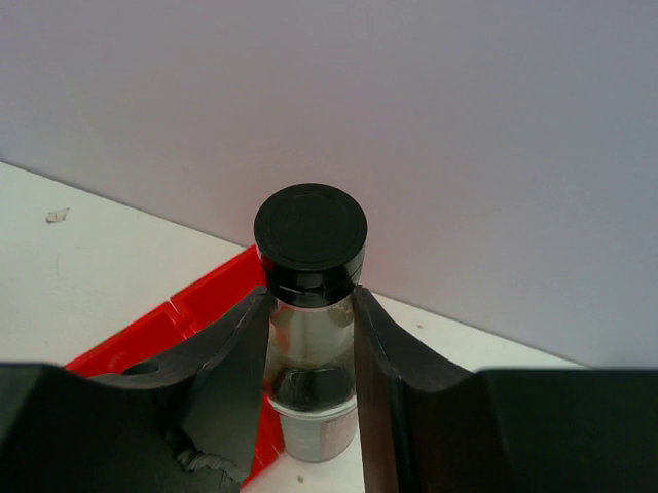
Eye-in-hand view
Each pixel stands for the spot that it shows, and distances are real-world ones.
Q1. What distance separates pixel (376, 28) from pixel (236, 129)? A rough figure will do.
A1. ~17 cm

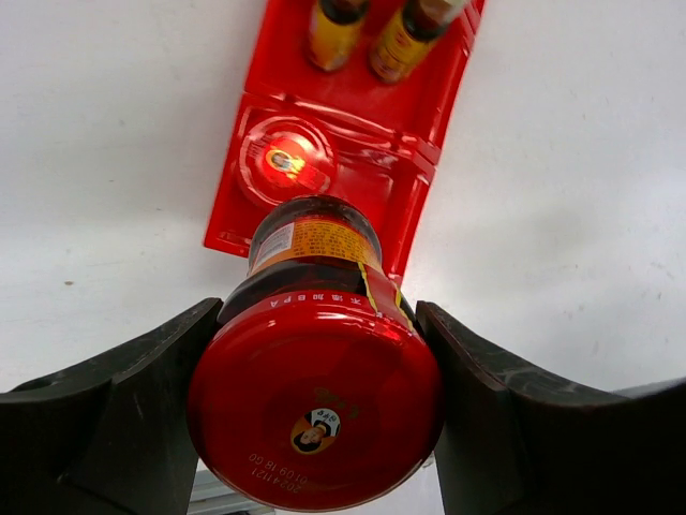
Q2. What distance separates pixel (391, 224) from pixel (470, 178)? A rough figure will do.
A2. ~10 cm

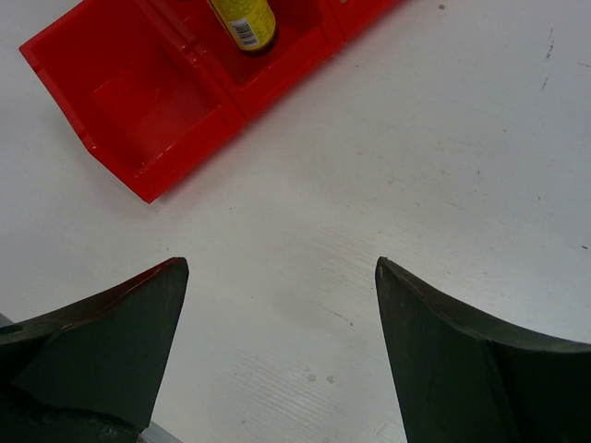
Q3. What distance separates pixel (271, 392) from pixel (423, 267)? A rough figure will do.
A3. ~17 cm

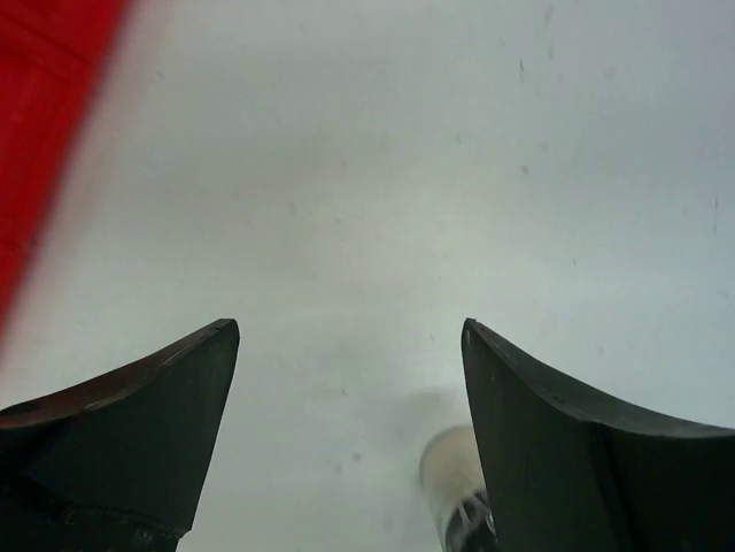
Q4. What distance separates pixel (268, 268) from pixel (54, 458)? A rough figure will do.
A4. ~25 cm

